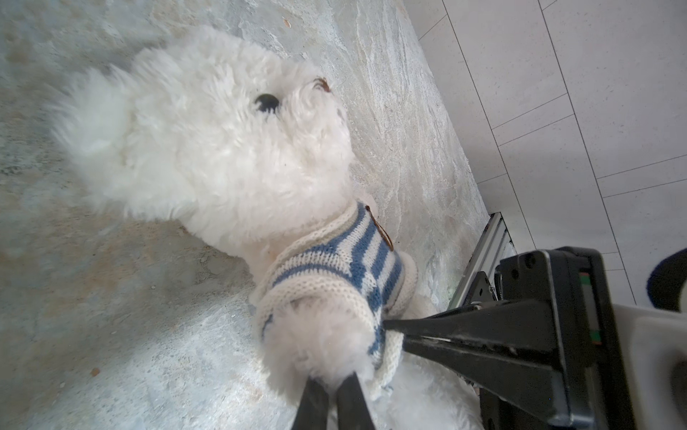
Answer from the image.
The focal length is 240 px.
Which lies at the greater depth: the teddy bear at (x=223, y=149) or the surface at (x=440, y=241)? -> surface at (x=440, y=241)
The surface at (x=136, y=88) to the teddy bear at (x=223, y=149), how far in cm? Number only. -> 3.8
So how far away from us is the blue-and-white striped knitted sweater at (x=335, y=268) in this picture in cm? Number only. -> 10.2
How far away from the viewer does the surface at (x=340, y=377) sit in cm? Number only. -> 7.7
The surface at (x=340, y=377) and the blue-and-white striped knitted sweater at (x=335, y=268): distance in cm? Number only. -> 3.8
Estimate the distance between the camera and the surface at (x=177, y=60). Use cm. Number only. -> 10.4
